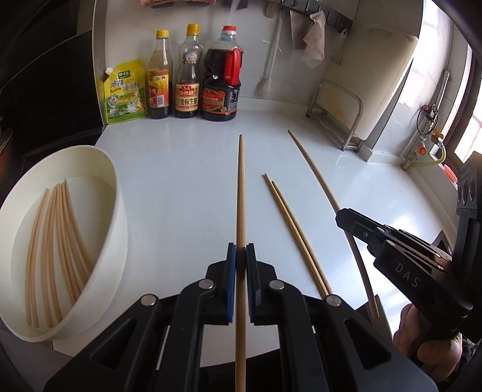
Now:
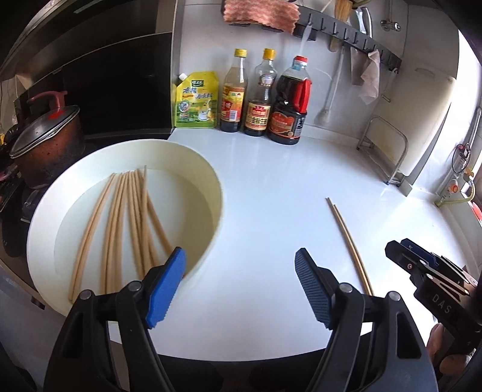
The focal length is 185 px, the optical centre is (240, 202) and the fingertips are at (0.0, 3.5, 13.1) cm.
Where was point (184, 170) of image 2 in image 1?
[100, 172]
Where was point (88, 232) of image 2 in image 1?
[30, 255]
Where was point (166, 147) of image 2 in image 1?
[83, 152]
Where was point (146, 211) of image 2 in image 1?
[69, 224]
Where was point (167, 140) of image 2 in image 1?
[84, 145]
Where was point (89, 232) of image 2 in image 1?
[31, 255]
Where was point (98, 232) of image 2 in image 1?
[38, 253]
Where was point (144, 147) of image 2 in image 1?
[65, 156]
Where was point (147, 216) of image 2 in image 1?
[70, 229]
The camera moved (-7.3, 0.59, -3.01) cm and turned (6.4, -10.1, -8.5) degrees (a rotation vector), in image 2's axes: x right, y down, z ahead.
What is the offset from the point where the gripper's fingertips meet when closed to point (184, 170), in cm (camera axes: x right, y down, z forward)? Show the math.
Same point in image 1: (100, 172)
Lens distortion: too large to triangulate
Depth by eye: about 29.4 cm
Right of the camera: about -9.2 cm
Down from the camera: about -5.2 cm
From the fingertips = (right, down, depth) - fingertips = (-9.2, -5.2, 29.4) - (0.0, 3.5, 13.1) = (-9.2, -8.7, 16.3) cm
Would closing now pinch that exact spot? no
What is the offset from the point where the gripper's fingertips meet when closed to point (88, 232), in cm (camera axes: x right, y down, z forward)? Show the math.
Same point in image 1: (30, 255)
Lens distortion: too large to triangulate
Depth by eye: about 19.6 cm
Right of the camera: about -21.9 cm
Down from the camera: about 4.3 cm
From the fingertips = (right, down, depth) - fingertips = (-21.9, 4.3, 19.6) - (0.0, 3.5, 13.1) = (-21.9, 0.8, 6.5) cm
Would closing now pinch that exact spot? no
